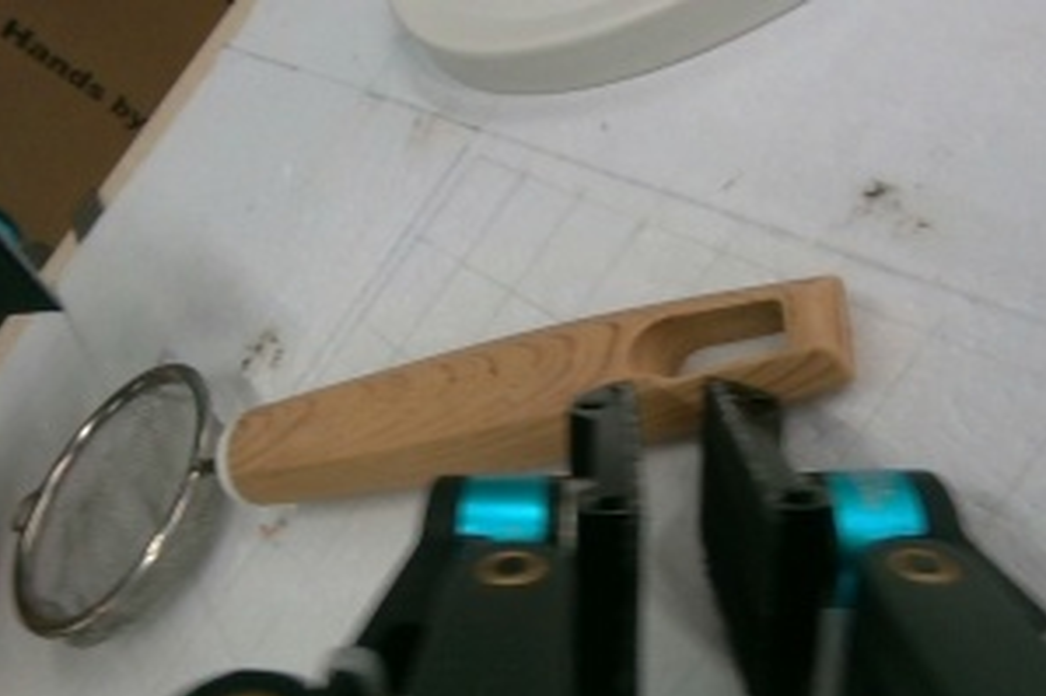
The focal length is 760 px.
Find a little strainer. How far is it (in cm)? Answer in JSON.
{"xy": [113, 522], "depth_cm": 20.4}
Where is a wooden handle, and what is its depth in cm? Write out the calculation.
Location: (460, 410)
Endpoints: (523, 333), (552, 460)
Size in the image = sqrt((552 - 523)**2 + (460 - 333)**2) = 130 px
Real size ~ 2.1 cm
Depth = focal length * real size / size in the image = 760 * 2.1 / 130 = 12.3 cm
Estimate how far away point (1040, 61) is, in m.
0.111
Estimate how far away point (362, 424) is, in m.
0.133
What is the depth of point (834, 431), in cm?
10.5
